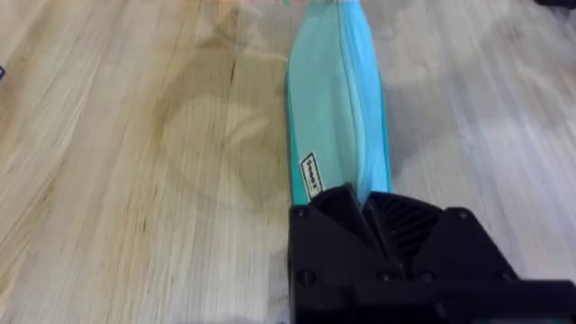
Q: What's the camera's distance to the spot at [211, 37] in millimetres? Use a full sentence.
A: The range from the camera to the spot at [211, 37] is 367 millimeters.
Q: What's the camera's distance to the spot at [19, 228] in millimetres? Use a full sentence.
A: The range from the camera to the spot at [19, 228] is 256 millimeters.
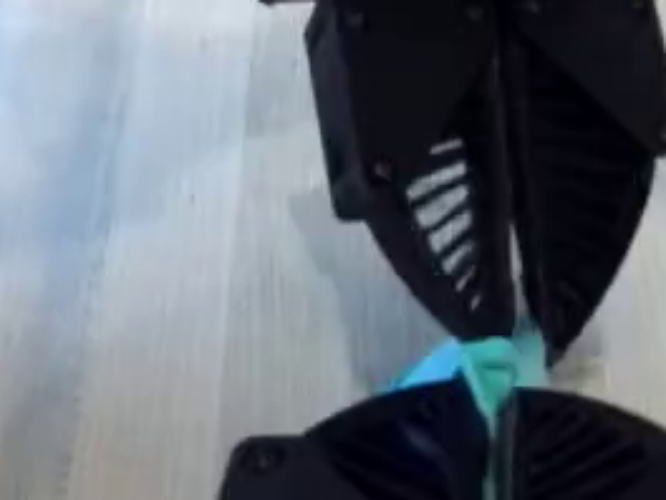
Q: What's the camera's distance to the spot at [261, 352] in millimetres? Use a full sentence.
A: The range from the camera to the spot at [261, 352] is 334 millimeters.
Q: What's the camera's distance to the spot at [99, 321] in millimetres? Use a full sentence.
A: The range from the camera to the spot at [99, 321] is 341 millimeters.
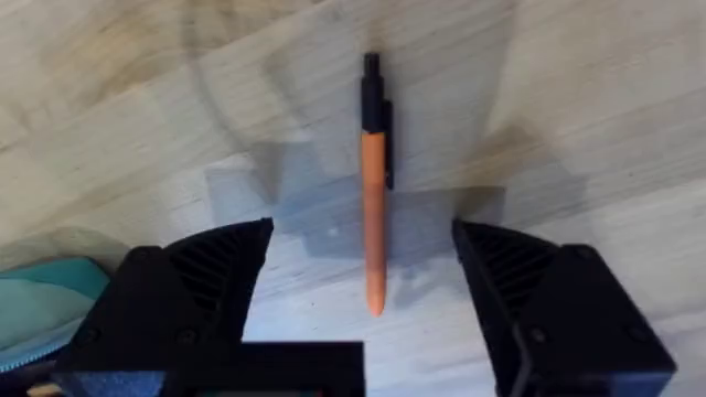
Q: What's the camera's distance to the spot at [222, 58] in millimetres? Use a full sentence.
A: The range from the camera to the spot at [222, 58] is 176 millimeters.
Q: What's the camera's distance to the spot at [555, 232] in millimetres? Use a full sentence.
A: The range from the camera to the spot at [555, 232] is 209 millimeters.
